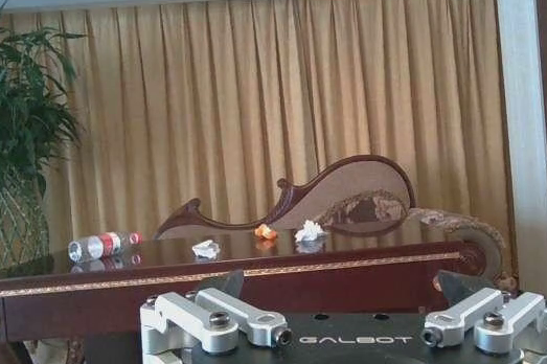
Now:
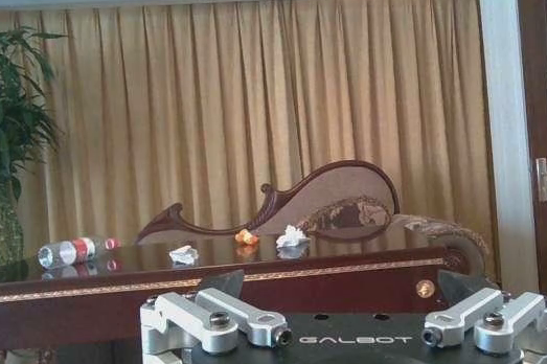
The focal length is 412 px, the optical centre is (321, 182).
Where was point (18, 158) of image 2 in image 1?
[43, 155]
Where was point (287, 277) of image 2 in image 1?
[306, 271]
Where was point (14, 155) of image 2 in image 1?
[39, 152]
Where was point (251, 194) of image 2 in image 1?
[268, 189]
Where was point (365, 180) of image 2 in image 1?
[381, 174]
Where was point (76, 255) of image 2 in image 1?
[103, 250]
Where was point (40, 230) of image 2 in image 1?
[63, 225]
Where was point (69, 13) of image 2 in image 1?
[89, 12]
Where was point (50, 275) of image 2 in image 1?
[80, 268]
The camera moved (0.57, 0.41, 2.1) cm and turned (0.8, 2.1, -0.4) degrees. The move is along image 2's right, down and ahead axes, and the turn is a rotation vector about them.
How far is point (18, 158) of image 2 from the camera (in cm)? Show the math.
Match in image 1: (43, 155)
Lens distortion: small
Corrected for the turn = (43, 155) rotated by (-0.8, -2.1, 0.4) degrees = (21, 158)
Shift in x = 21 - 18 = 3 px, too small to triangulate
Depth by eye ~ 237.6 cm
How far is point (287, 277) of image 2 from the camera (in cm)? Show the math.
Match in image 1: (306, 271)
Lens distortion: small
Corrected for the turn = (306, 271) rotated by (-0.8, -2.1, 0.4) degrees = (290, 277)
Shift in x = 290 - 287 = 3 px, too small to triangulate
Depth by eye ~ 94.7 cm
